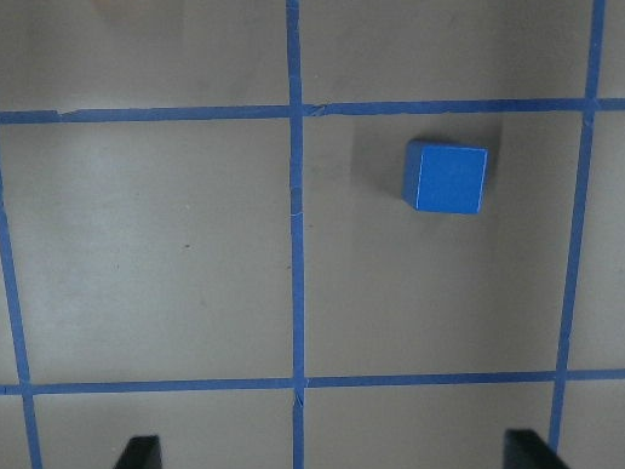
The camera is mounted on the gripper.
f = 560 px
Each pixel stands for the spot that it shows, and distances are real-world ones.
Measured point to point, pixel (313, 308) and pixel (504, 235) are 17.5 centimetres apart.
Pixel (394, 4) is at a depth of 44.0 centimetres.
Pixel (504, 235) lies at roughly 48.7 centimetres from the camera.
